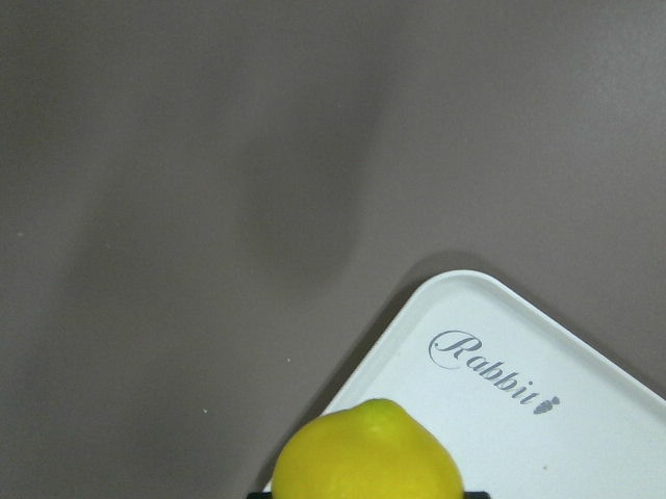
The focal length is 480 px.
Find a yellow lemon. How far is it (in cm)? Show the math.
Location: (368, 451)
Opposite edges: (282, 449), (444, 449)
Size in pixels = 444 - 282 = 162 px
True size: about 5.0 cm
Depth = focal length * true size / size in pixels = 480 * 5.0 / 162 = 14.8 cm
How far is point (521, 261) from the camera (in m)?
0.290
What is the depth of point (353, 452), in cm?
13.8
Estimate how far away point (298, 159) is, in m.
0.285
